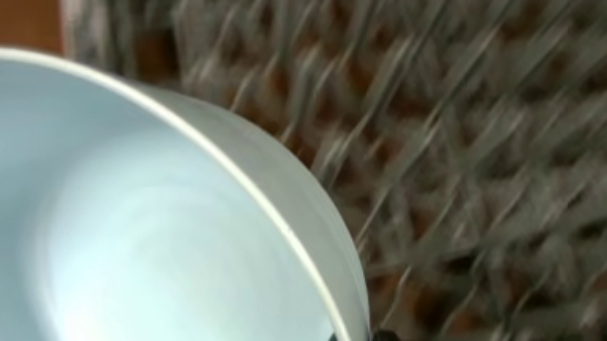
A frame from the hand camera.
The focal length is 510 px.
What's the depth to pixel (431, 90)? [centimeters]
about 34.2 centimeters

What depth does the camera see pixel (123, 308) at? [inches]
about 5.9 inches

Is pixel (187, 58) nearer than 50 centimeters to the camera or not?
yes

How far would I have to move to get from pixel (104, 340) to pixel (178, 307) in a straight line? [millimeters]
about 29 millimeters

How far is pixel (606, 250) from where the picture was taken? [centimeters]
about 32.0 centimeters

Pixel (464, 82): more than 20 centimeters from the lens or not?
yes

